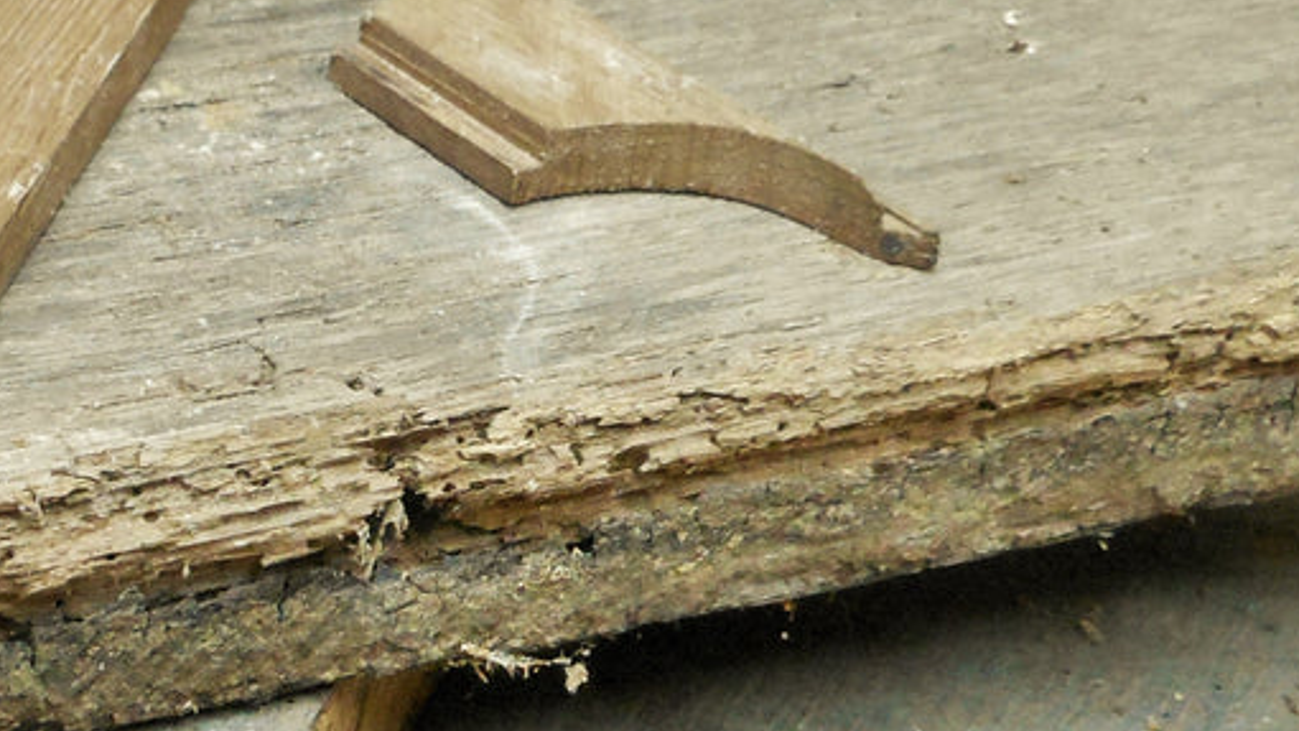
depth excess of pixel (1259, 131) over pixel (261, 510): 8.3 centimeters
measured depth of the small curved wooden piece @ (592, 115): 55.1 centimeters
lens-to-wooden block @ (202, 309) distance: 52.6 centimeters
